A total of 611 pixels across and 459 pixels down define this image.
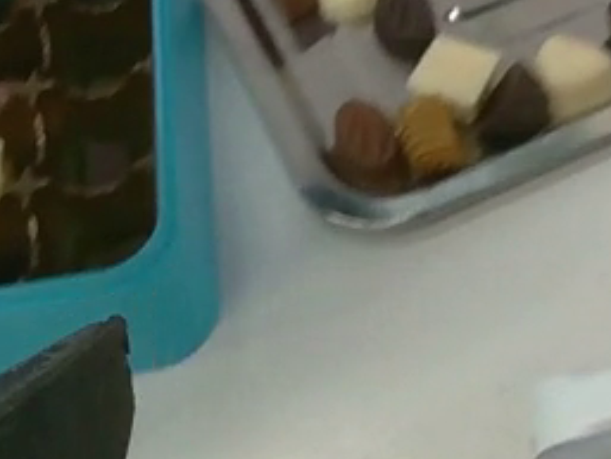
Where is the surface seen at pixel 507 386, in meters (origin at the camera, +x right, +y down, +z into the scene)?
(0.066, 0.051, 0.329)

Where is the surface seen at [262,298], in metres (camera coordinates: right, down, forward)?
(-0.014, 0.024, 0.365)

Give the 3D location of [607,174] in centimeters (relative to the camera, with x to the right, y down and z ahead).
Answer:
(11.1, -2.0, 36.6)

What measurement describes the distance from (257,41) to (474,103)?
100mm

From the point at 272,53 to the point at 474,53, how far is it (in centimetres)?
8.6

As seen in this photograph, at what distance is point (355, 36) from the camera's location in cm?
42.3

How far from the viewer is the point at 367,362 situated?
0.344 metres

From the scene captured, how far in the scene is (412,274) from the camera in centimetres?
35.9

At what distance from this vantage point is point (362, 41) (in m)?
0.421

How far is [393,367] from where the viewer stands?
341 mm

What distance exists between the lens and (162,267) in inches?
12.58

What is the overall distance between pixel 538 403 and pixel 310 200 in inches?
4.28

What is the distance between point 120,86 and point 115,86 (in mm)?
21

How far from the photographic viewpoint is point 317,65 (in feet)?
1.370

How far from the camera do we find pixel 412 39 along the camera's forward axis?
40.2 cm

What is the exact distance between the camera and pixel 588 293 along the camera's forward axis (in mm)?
342

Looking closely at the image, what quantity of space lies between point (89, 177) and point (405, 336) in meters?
0.124

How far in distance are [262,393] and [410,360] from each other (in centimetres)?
5.0
